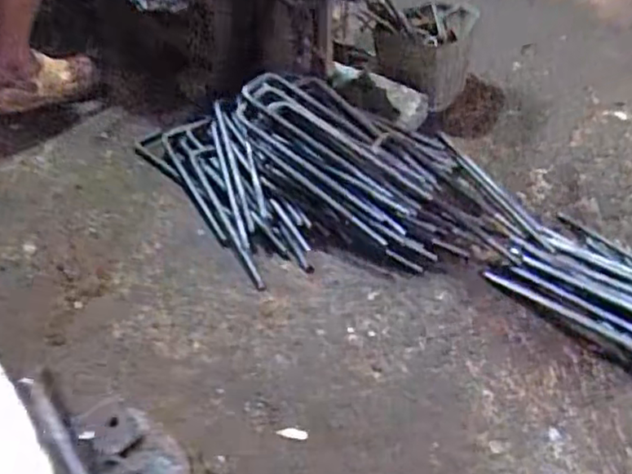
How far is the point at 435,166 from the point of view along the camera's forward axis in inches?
48.82

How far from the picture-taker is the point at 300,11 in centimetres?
130.9

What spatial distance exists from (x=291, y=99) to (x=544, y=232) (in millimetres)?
575

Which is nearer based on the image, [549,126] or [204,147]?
[204,147]

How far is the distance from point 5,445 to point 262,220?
0.720m

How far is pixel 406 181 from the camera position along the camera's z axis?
1175 mm

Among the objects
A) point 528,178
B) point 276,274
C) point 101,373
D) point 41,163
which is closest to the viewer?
point 101,373

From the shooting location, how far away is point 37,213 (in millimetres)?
1265

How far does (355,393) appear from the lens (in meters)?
0.955

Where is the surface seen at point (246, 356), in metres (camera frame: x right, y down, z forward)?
(-0.108, 0.190, 1.006)

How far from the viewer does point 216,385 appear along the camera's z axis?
0.960 metres

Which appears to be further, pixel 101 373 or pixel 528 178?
pixel 528 178

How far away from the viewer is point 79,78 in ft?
5.206

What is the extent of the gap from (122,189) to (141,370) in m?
0.462

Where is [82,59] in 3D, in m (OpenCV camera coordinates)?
(-0.611, -0.470, 1.654)

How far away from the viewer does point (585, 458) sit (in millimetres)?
866

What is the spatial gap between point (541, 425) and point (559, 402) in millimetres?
57

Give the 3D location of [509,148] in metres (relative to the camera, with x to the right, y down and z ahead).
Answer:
(0.458, -0.208, 1.385)

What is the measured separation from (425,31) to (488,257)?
621mm

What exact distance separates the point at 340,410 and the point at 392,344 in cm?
14.8

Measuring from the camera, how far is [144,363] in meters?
0.996

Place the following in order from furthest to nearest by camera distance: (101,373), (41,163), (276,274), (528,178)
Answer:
(41,163)
(528,178)
(276,274)
(101,373)

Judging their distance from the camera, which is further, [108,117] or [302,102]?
[108,117]
